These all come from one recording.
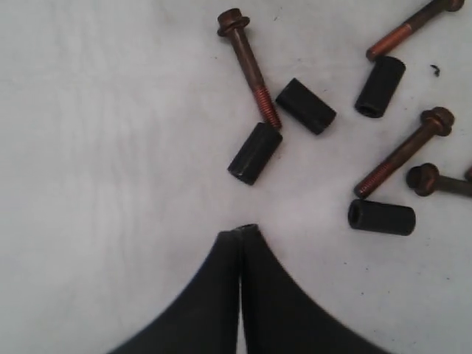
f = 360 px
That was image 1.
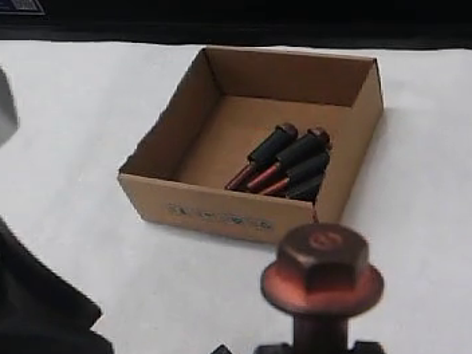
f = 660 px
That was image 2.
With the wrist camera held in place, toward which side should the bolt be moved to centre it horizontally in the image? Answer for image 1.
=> left
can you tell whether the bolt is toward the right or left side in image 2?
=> right
